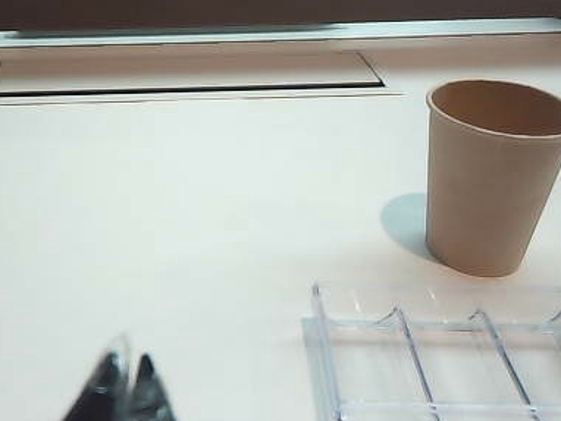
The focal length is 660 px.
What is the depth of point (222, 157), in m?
0.497
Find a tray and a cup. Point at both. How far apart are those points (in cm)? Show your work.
Tray: pixel (453, 370), depth ≈ 31.0 cm
Cup: pixel (495, 197), depth ≈ 34.9 cm
Gap across the image ≈ 8.4 cm
Depth gap = 34.9 − 31.0 = 3.9 cm
Total distance = √(gap across the image² + depth gap²) = √(8.4² + 3.9²) = 9.3 cm
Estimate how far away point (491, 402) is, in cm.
29.3
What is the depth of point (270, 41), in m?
0.732
